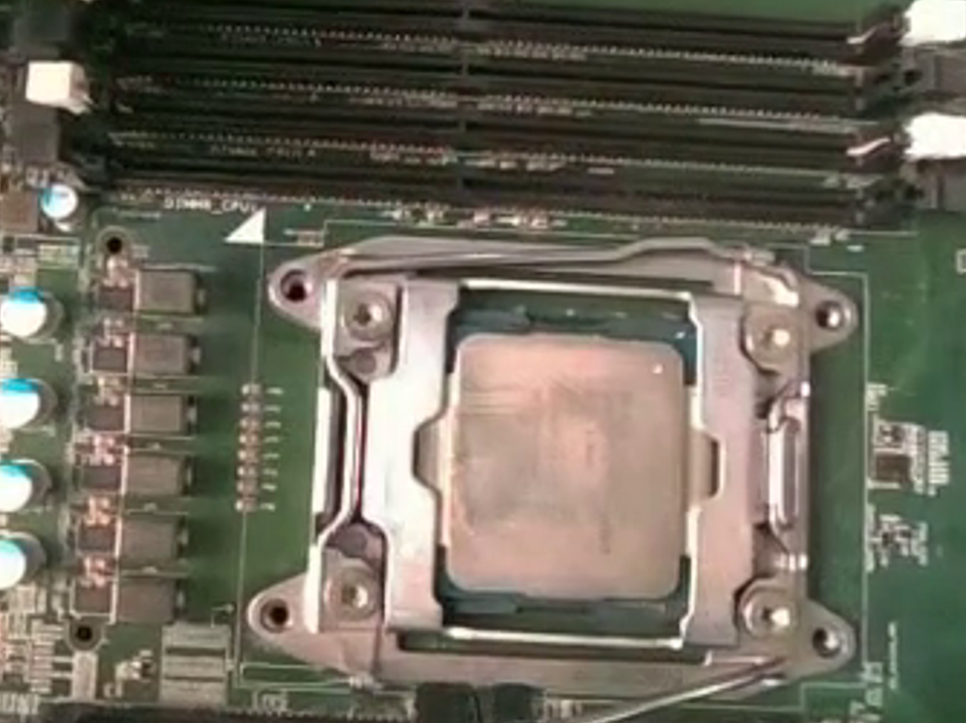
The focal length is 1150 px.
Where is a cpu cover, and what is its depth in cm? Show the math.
Position in the image: (773, 455)
Edge pixels: (313, 471), (805, 471)
Size in the image = 805 − 313 = 492 px
Real size ≈ 8.3 cm
Distance from the camera = focal length × real size ÷ size in the image = 1150 × 8.3 ÷ 492 = 19.4 cm
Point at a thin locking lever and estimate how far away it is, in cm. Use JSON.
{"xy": [626, 712], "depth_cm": 19.2}
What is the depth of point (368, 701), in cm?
19.2
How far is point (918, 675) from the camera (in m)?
0.195
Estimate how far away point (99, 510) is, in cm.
19.4
